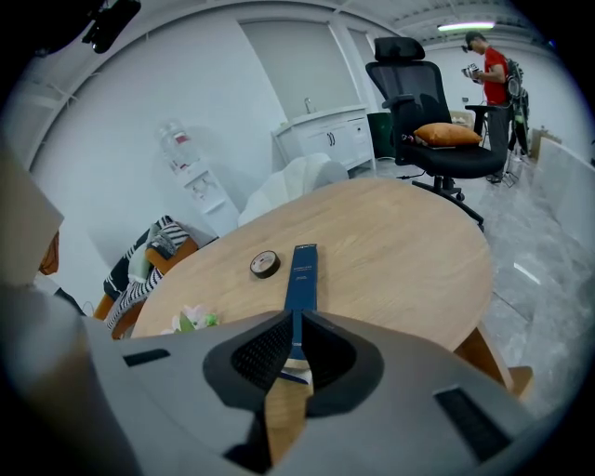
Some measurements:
* **estimated depth of the surface at (x=274, y=229):** 0.362 m
* **distance camera to the surface at (x=247, y=116):** 1.087 m
* **camera proximity the surface at (x=191, y=230) vs the surface at (x=315, y=259):** the surface at (x=315, y=259)
* **nearest pick (the surface at (x=396, y=246), the surface at (x=257, y=129)):** the surface at (x=396, y=246)
* **the surface at (x=303, y=285) camera distance:** 0.182 m
* **the surface at (x=303, y=285) to the surface at (x=274, y=229) dist:** 0.212 m
